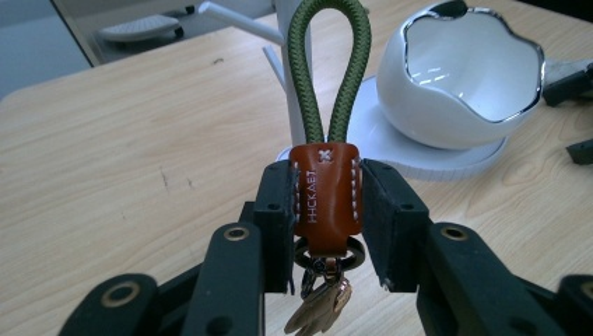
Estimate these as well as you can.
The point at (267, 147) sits 31.7 cm from the camera.
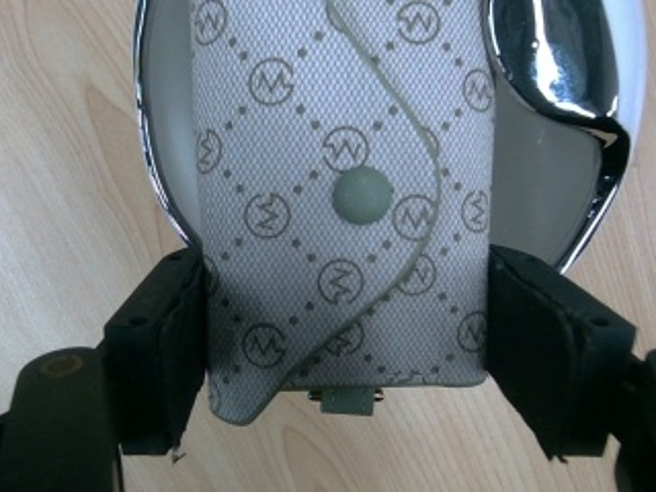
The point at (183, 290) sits 7.8 cm from the camera.
